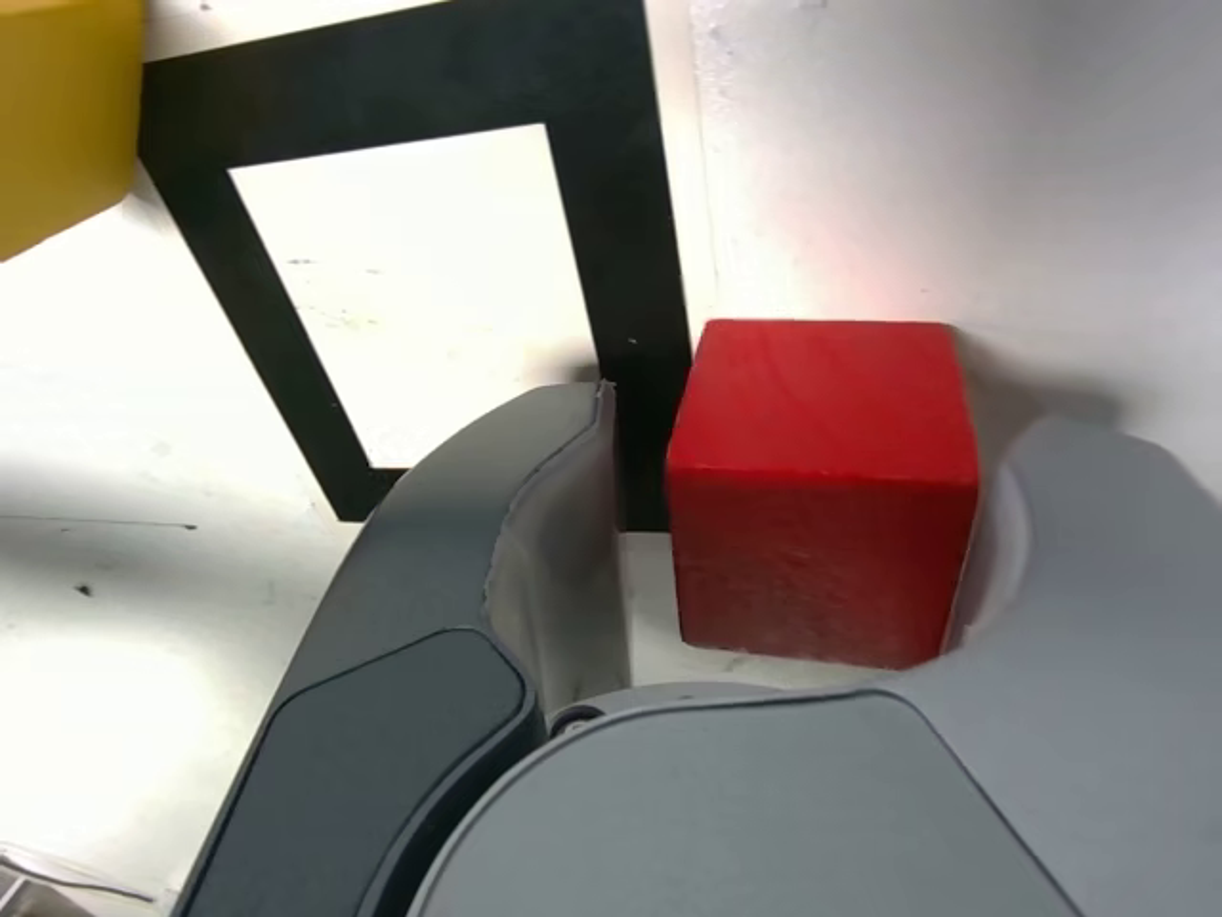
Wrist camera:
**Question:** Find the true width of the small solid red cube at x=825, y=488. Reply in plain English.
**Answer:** Around 0.039 meters, I'd say.

